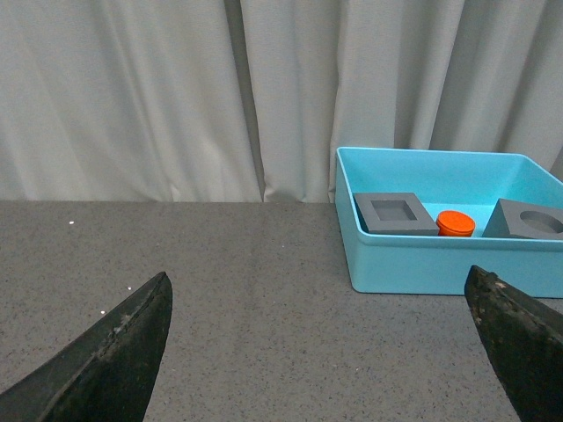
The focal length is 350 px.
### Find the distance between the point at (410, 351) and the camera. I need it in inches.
15.0 inches

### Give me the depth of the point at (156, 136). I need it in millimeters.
564 millimeters

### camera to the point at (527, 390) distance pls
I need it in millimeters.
78 millimeters

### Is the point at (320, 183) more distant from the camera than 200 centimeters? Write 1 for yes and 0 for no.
0

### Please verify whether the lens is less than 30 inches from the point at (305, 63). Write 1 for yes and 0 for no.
1

